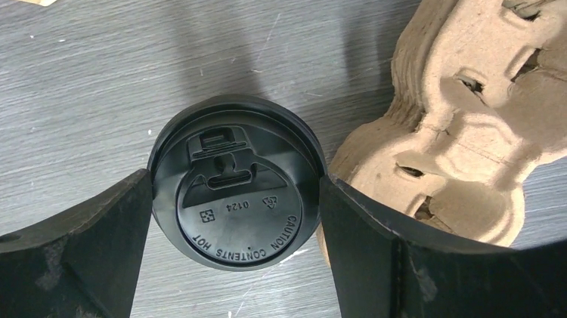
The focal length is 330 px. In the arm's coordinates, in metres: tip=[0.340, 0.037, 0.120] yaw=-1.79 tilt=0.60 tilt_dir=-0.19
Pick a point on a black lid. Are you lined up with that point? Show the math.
Black lid: at (238, 166)
Spot straight below the gripper: (235, 180)
Offset right in the image ≈ 0.001 m
Offset up in the image ≈ 0.008 m
Image right, in the arm's axes = (cos(yaw), sin(yaw)) = (cos(-1.79), sin(-1.79)) = (-0.217, -0.976)
Image up, in the arm's axes = (-sin(yaw), cos(yaw)) = (0.976, -0.217)
Move = offset right · image right + offset up · image up = 0.001 · (-0.217, -0.976) + 0.008 · (0.976, -0.217) = (0.008, -0.003) m
Target = tip + move = (0.340, 0.037) + (0.008, -0.003) = (0.348, 0.034) m
Distance to move = √(0.008² + (-0.003)²) = 0.009 m
Lined up (within 0.02 m)? 0.009 < 0.02, so yes
